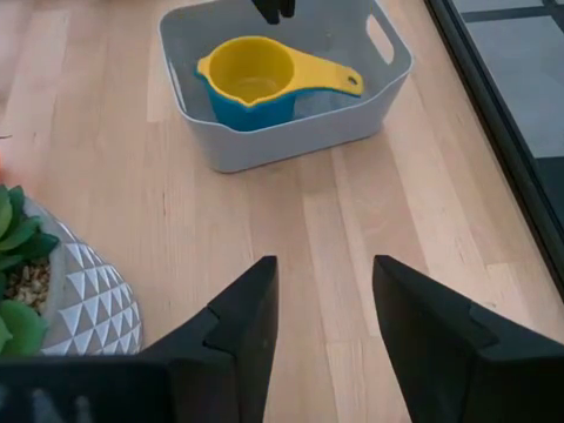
front-most of the blue cup @ (233, 114), point (415, 89): blue cup @ (233, 114)
depth of point (360, 175) (centimetres): 35.2
depth reading for point (420, 18) (centimetres): 45.0
point (551, 192) z-depth (centimetres): 32.2
point (322, 182) distance from lens (centimetres): 34.9
point (287, 112) camera depth (centimetres): 34.2
